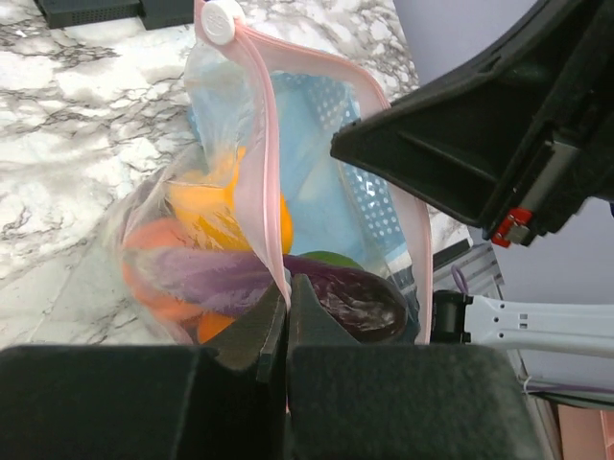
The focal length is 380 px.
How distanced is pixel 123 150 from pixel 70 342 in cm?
21.1

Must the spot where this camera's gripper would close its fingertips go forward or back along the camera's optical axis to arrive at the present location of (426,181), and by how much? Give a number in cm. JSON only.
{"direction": "forward", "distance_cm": 2.8}

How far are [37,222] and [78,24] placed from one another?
0.755ft

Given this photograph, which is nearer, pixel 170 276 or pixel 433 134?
pixel 433 134

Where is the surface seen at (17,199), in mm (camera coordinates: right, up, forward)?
(-285, 34, 362)

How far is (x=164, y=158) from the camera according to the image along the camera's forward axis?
0.448 meters

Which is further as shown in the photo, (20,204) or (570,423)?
(570,423)

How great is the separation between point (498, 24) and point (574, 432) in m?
0.822

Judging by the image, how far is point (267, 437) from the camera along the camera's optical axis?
6.6 cm

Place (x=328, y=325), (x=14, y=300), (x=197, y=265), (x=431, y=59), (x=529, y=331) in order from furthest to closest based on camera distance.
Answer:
(x=431, y=59) → (x=529, y=331) → (x=14, y=300) → (x=197, y=265) → (x=328, y=325)

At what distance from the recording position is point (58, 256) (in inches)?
14.67

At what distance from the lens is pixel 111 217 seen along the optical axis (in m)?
0.401

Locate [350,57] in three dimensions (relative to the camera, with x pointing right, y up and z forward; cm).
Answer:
(7.1, 31.3, 65.7)

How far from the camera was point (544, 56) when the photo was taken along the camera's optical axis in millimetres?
126

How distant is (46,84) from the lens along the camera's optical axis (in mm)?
393

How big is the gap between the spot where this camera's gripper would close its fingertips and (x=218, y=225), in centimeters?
7.9

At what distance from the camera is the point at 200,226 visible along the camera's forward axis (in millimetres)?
213

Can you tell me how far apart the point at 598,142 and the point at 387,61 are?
0.663m

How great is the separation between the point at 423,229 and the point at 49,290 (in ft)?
1.187

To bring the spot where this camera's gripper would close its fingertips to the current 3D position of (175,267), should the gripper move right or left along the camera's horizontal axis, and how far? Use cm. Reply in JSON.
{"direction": "left", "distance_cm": 6.7}

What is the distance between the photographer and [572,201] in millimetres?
137

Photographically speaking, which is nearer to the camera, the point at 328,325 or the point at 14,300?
the point at 328,325

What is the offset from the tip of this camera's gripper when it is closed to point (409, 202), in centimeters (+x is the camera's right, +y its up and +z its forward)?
(5.7, 3.5, 4.3)

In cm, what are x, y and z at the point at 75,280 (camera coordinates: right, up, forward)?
(-23.8, -4.6, 37.7)

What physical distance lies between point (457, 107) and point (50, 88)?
1.399ft

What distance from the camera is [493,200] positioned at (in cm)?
15.8

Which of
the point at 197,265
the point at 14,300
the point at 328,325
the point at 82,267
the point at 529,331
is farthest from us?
the point at 529,331
